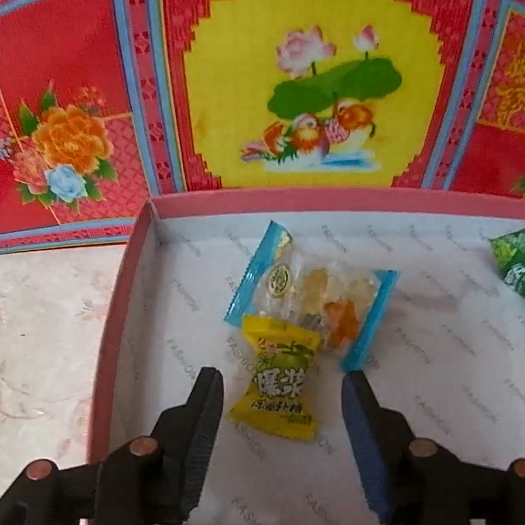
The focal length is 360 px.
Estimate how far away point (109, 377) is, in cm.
12.0
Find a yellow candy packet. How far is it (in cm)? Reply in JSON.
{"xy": [269, 405], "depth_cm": 12.8}
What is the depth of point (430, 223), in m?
0.200
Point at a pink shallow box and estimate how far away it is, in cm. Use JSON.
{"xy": [282, 524], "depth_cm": 11.2}
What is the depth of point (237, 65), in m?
0.127
